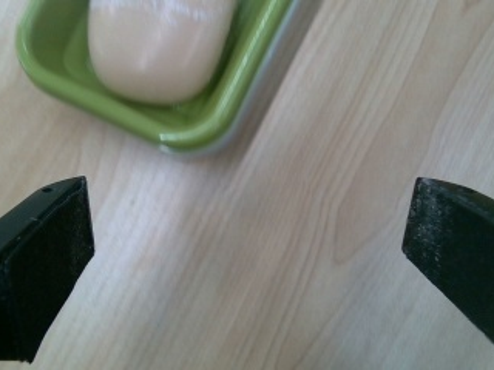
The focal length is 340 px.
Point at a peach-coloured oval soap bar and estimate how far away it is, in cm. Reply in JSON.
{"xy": [156, 39], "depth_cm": 12.4}
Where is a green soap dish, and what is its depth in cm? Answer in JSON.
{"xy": [192, 127], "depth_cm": 12.1}
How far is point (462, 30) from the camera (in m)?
0.146
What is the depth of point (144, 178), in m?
0.159
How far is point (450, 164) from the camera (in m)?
0.145
